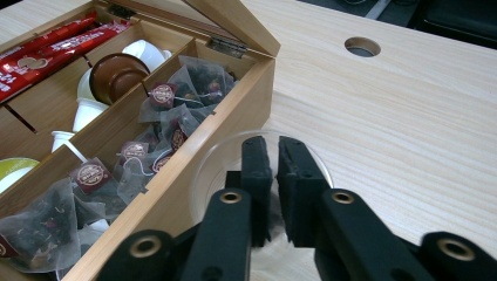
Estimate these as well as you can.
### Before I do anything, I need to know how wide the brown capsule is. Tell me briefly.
To grasp the brown capsule, the gripper must open about 4.6 cm.

